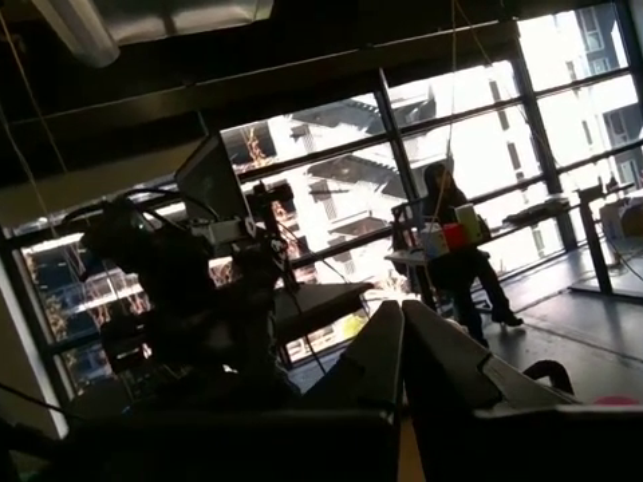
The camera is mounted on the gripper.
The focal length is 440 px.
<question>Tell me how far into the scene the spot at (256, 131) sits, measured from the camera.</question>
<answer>374.6 cm</answer>
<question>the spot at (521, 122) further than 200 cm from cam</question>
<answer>Yes</answer>
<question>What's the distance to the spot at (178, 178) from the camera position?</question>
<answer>151.8 cm</answer>
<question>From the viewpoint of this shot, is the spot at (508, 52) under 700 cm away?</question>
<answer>Yes</answer>
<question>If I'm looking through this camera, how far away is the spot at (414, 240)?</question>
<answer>327.4 cm</answer>
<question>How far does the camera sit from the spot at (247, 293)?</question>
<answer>51.3 cm</answer>
